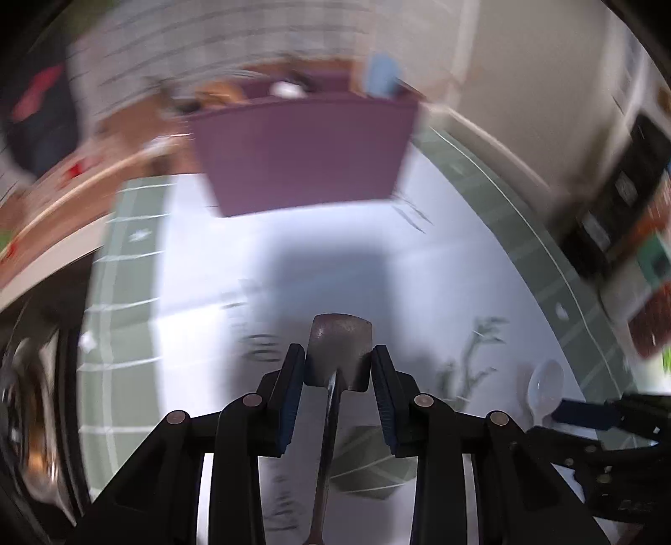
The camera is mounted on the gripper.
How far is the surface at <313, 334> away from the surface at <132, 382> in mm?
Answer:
About 134 mm
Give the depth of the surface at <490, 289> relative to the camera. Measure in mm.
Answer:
About 183 mm
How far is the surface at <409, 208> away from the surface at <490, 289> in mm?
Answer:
About 105 mm
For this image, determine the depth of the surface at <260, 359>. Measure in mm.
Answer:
About 148 mm
